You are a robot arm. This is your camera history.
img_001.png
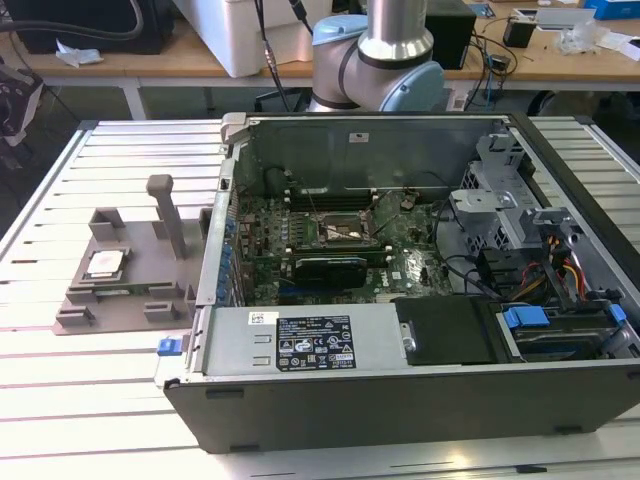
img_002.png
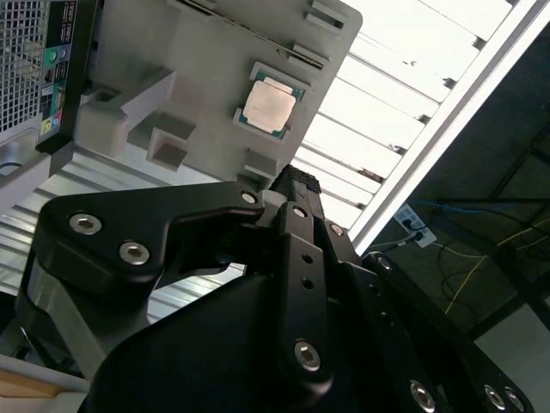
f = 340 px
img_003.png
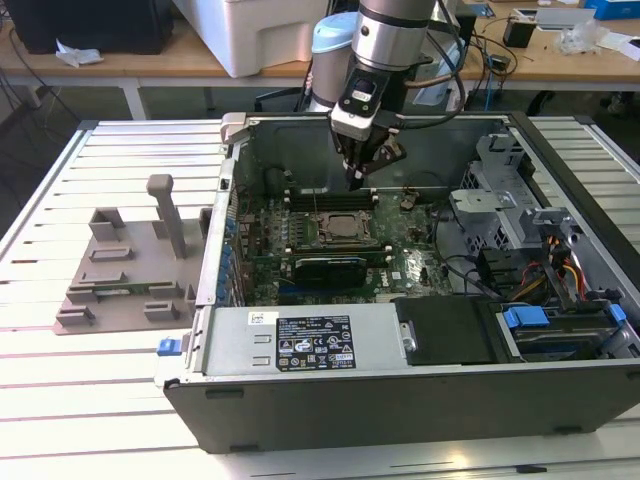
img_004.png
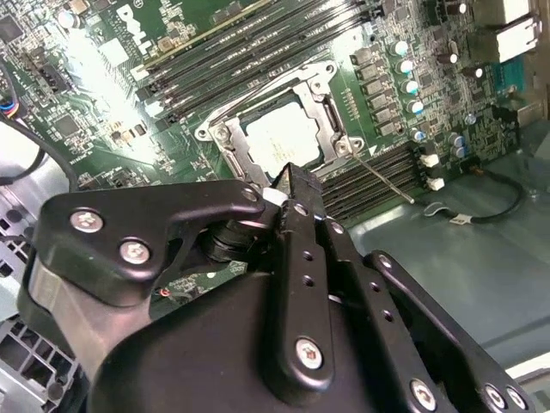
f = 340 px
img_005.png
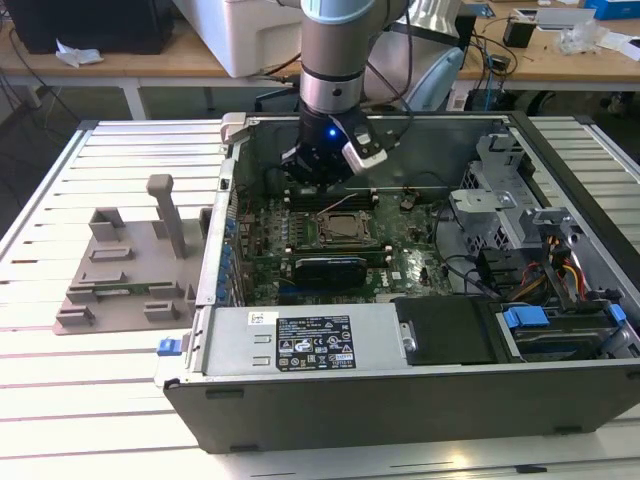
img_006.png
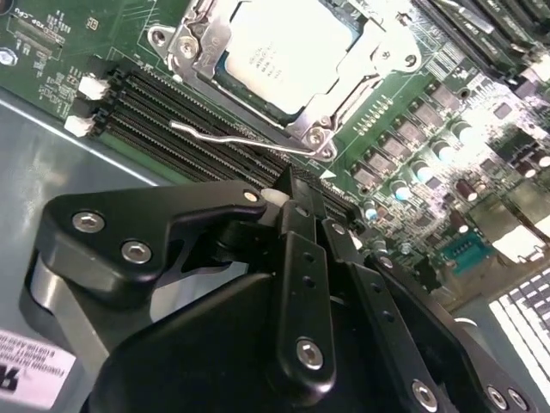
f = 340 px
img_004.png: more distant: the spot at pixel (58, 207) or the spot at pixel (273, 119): The spot at pixel (273, 119)
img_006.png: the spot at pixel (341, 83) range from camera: 0.15 meters
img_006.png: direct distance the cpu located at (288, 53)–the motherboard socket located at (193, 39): 0.04 meters
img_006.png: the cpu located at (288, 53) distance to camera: 0.14 meters
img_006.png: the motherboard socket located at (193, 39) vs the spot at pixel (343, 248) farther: The motherboard socket located at (193, 39)
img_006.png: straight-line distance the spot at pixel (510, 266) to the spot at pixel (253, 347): 0.18 meters
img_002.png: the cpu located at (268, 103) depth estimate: 0.33 meters
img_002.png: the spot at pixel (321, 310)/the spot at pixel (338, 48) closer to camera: The spot at pixel (321, 310)
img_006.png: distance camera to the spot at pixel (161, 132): 0.17 meters
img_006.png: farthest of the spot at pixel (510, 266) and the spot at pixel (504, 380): The spot at pixel (510, 266)
